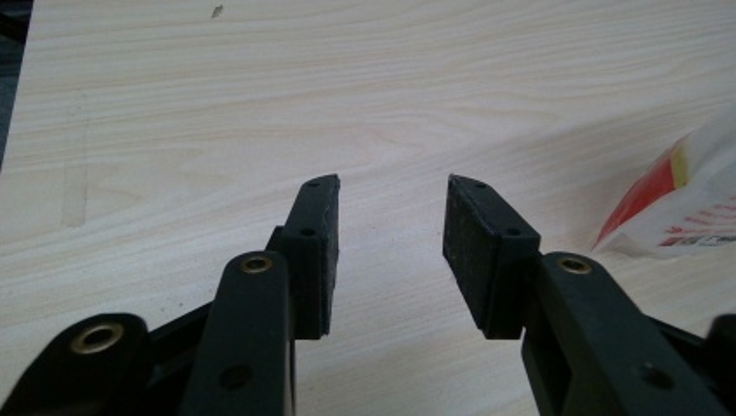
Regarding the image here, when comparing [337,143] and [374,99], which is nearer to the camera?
[337,143]

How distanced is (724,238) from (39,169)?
0.316 metres

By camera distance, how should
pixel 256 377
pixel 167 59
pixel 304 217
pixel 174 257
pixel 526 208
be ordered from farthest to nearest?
pixel 167 59 → pixel 526 208 → pixel 174 257 → pixel 304 217 → pixel 256 377

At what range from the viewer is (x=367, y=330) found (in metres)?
0.154

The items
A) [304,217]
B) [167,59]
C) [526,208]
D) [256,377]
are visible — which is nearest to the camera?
[256,377]

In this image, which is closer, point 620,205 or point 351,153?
point 620,205

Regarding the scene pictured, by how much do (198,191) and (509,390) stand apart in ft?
0.534

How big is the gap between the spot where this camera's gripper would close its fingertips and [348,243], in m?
0.069

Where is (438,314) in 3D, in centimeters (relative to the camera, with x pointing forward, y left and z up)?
(16.1, -3.0, -4.6)

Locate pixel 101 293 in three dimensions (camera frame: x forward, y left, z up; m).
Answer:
(0.153, 0.109, -0.035)

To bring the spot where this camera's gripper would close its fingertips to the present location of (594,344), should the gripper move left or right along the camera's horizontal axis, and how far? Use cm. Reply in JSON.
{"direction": "right", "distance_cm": 2.3}

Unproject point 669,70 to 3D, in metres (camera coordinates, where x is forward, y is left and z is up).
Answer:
(0.277, -0.224, 0.103)

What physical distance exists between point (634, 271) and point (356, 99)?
0.565 feet

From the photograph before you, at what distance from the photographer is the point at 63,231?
0.165 meters

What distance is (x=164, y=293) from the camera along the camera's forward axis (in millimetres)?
155

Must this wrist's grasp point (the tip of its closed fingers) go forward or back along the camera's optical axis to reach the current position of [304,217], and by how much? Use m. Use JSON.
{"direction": "back", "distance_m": 0.022}

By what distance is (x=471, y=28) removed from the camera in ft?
0.910

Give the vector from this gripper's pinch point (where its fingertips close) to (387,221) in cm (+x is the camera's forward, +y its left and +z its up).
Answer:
(7.3, 0.0, -0.4)

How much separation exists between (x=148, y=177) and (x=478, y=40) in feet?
0.760

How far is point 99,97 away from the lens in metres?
0.206

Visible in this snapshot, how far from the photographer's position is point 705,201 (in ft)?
0.438

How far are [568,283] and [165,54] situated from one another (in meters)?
0.251

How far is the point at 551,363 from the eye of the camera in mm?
70

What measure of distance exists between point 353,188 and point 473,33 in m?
0.166

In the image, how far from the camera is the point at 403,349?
0.152 m

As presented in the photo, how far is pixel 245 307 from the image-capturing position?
6.3 cm

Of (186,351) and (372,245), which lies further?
(372,245)
